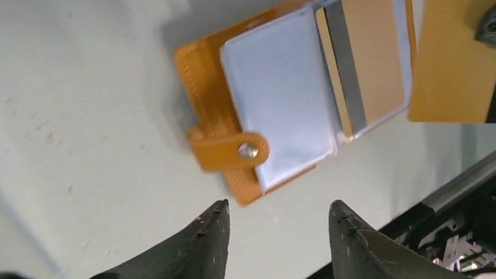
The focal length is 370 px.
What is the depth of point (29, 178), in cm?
17.2
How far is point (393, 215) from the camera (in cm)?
32.6
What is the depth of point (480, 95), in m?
0.162
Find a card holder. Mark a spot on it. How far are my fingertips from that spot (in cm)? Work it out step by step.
Where the fingertips would meet: pixel (277, 211), depth ≈ 14.9 cm
Card holder: pixel (255, 70), depth ≈ 19.4 cm
Ahead = object depth - fingertip depth = 19.4 - 14.9 = 4.5 cm
Right of the fingertips ≈ -1.2 cm
Down from the fingertips ≈ -6.9 cm
Total distance = √(ahead² + right² + down²) = √(4.5² + (-1.2)² + (-6.9)²) = 8.3 cm
